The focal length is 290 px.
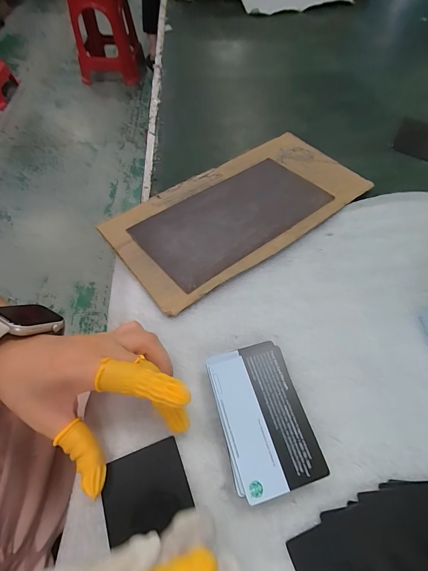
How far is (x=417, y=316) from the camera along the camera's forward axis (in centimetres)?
25.1

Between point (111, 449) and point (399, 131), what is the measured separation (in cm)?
48.9

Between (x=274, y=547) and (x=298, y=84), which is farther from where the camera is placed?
(x=298, y=84)

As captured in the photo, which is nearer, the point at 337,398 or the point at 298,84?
the point at 337,398

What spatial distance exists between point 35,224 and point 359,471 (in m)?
1.45

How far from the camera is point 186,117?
404mm

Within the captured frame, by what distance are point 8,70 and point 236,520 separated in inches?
90.42

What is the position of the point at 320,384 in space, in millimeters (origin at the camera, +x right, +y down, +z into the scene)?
(83, 77, 223)

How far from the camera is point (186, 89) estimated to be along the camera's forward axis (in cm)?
44.6

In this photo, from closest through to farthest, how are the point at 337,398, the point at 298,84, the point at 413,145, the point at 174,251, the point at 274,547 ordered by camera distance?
the point at 274,547, the point at 337,398, the point at 174,251, the point at 413,145, the point at 298,84

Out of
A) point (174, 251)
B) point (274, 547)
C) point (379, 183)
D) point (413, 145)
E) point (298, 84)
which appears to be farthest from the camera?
point (298, 84)

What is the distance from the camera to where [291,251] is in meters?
0.28

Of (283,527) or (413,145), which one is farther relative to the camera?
(413,145)

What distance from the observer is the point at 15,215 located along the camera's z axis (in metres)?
1.28

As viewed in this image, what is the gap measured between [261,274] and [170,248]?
9.1 centimetres

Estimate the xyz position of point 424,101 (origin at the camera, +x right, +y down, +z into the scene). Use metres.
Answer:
(0.313, -0.274, 0.426)

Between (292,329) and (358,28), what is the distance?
599 millimetres

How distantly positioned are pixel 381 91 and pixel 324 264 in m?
0.37

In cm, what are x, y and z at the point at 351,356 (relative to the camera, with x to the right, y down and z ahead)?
(11.4, 5.9, 23.8)

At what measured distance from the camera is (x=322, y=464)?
0.18m

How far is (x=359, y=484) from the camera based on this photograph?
18.7cm

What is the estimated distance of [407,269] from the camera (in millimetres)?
271

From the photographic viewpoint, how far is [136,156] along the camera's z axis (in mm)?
1504
